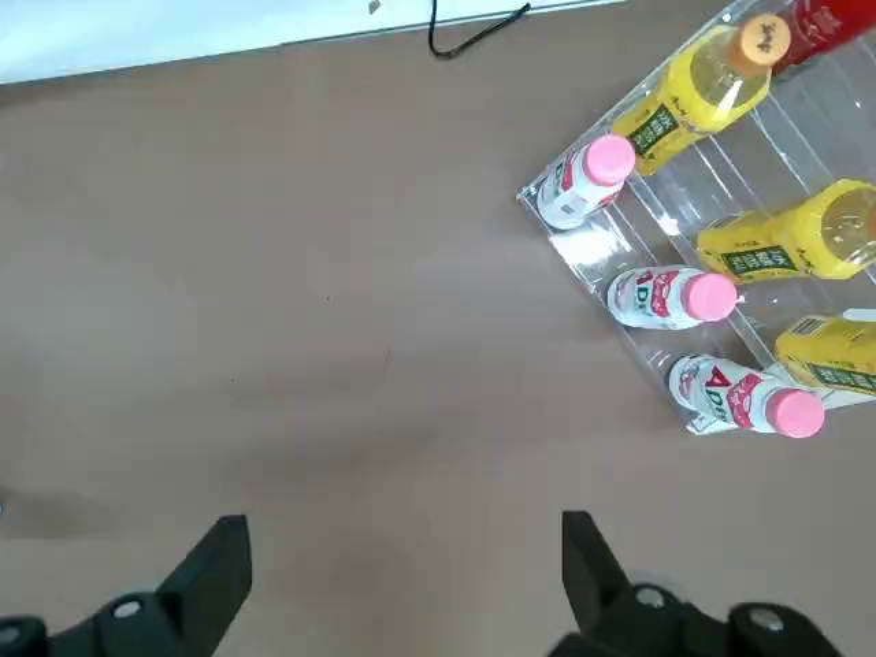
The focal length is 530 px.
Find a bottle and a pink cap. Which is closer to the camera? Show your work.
Bottle: pixel (716, 78), depth ~ 34.4 cm
Pink cap: pixel (795, 411), depth ~ 42.6 cm
Depths: 34.4 < 42.6
Closer to the camera: bottle
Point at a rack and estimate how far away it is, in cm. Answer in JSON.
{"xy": [808, 137], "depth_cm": 55.7}
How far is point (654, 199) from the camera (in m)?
0.592
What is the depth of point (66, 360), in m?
0.652
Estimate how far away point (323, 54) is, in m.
0.619
